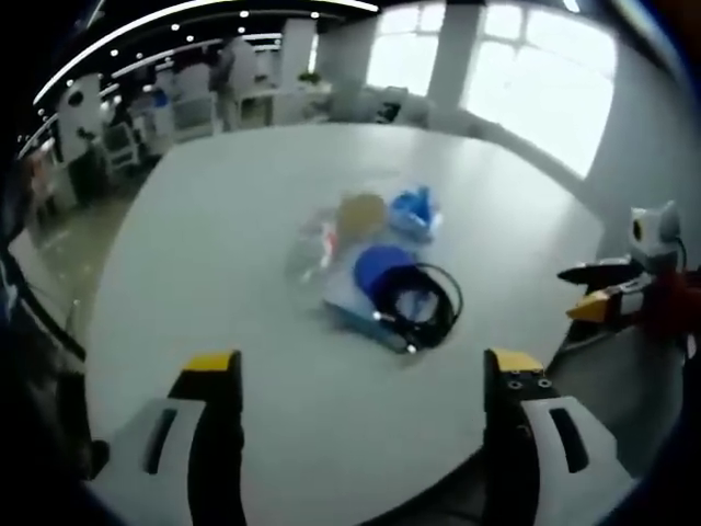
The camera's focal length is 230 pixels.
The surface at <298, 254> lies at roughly 33.0 centimetres from the camera.
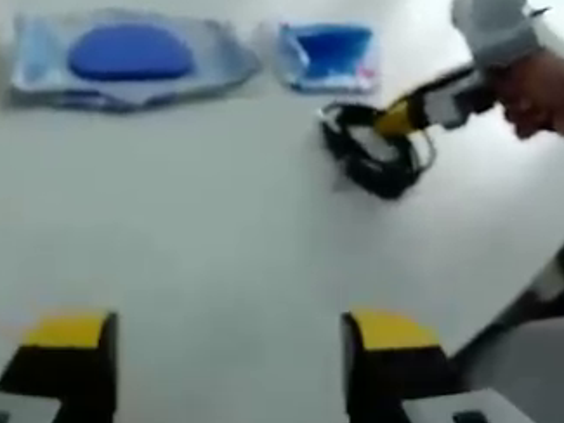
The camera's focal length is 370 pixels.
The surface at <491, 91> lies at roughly 26.2 centimetres from the camera.
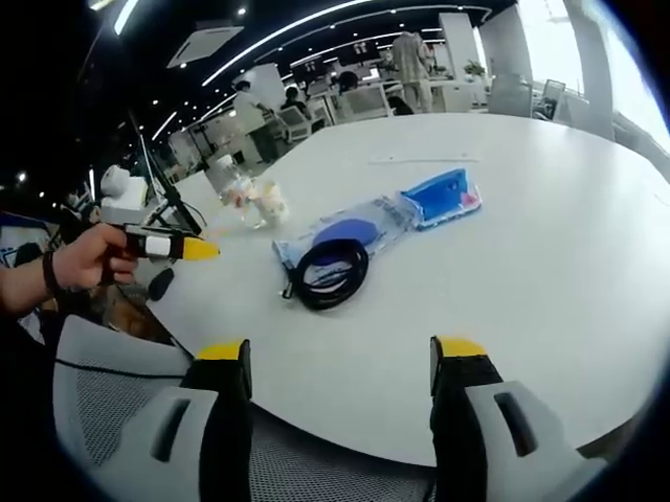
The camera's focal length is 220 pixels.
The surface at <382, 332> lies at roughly 22.3 centimetres from the camera.
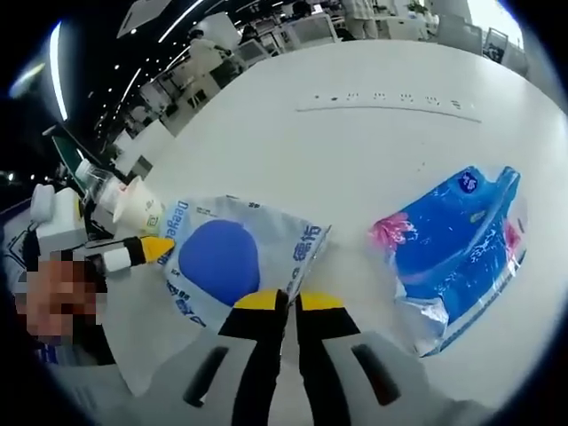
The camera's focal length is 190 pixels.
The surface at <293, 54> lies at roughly 56.3 centimetres from the camera.
